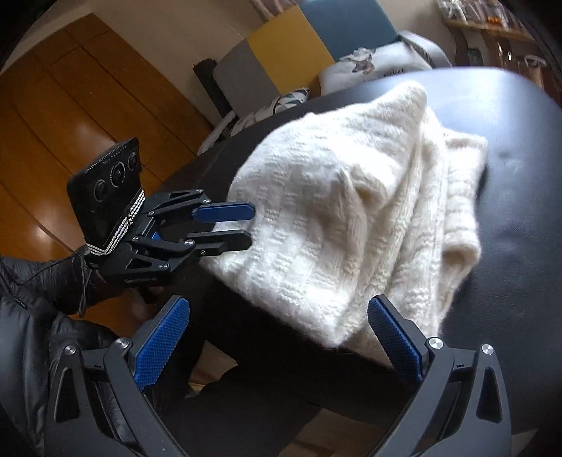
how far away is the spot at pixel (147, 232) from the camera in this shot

16.6 cm, roughly.

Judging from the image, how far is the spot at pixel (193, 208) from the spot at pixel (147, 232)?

Estimated: 5.0 cm.

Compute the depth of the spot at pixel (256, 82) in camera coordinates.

Around 103.7 cm.

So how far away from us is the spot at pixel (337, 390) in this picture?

It's roughly 14.1 cm from the lens.

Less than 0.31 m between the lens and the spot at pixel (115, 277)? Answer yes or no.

Yes.

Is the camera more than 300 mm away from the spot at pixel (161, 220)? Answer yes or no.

No.

